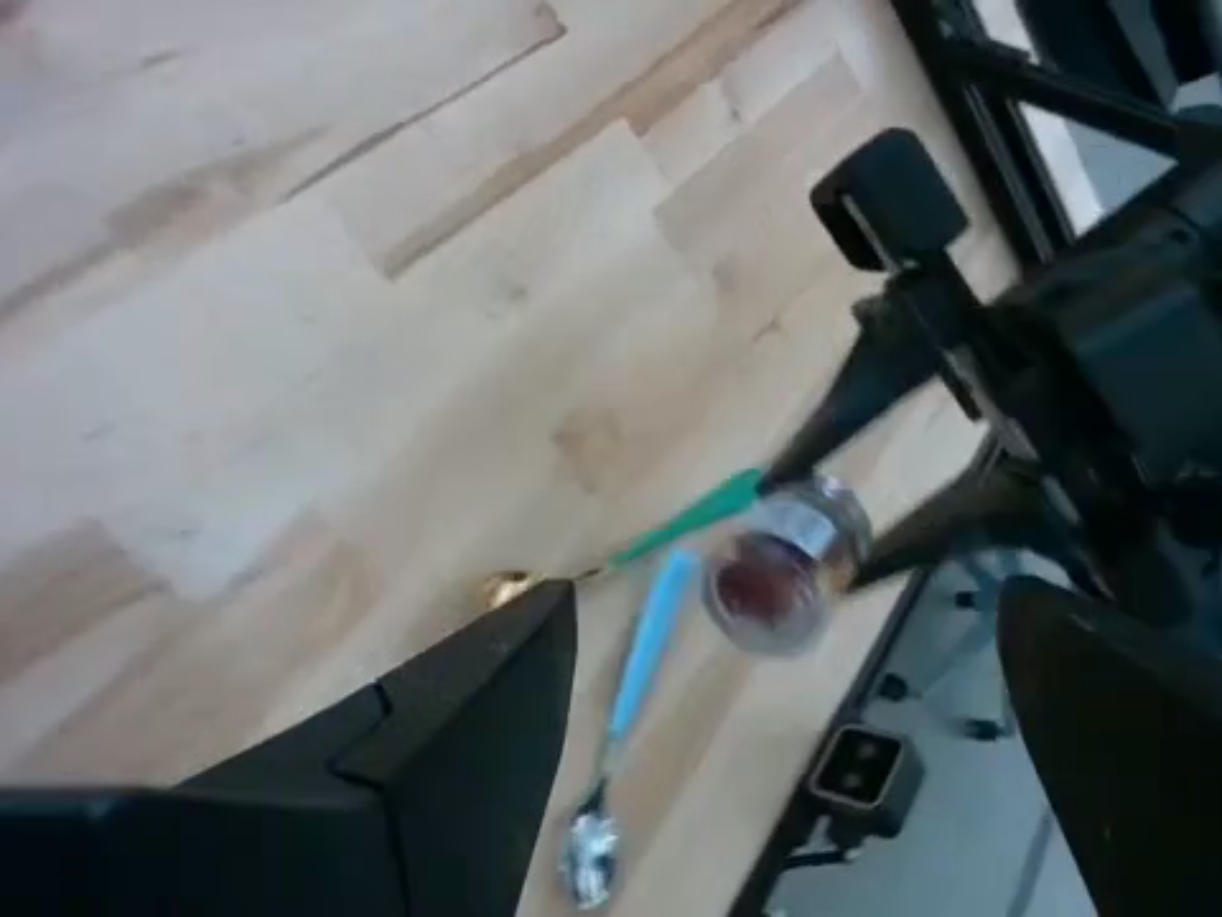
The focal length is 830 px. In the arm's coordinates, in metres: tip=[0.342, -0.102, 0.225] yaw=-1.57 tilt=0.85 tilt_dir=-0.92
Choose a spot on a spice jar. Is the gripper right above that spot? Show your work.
Spice jar: pixel (780, 571)
Where the gripper would land: (293, 585)
Gap right in the picture ≈ 0.094 m
Gap up in the picture ≈ 0.004 m
Picture right, in the arm's axes = (cos(yaw), sin(yaw)) = (cos(-1.57), sin(-1.57)) = (0.001, -1.000)
Picture up, in the arm's axes = (-sin(yaw), cos(yaw)) = (1.000, 0.001)
Move = gap right · picture right + gap up · picture up = 0.094 · (0.001, -1.000) + 0.004 · (1.000, 0.001) = (0.004, -0.094) m
Goal = tip + move = (0.342, -0.102) + (0.004, -0.094) = (0.346, -0.196) m
Length of the move = √(0.004² + (-0.094)²) = 0.094 m
Lined up (within 0.02 m)? 0.094 ≥ 0.02, so no
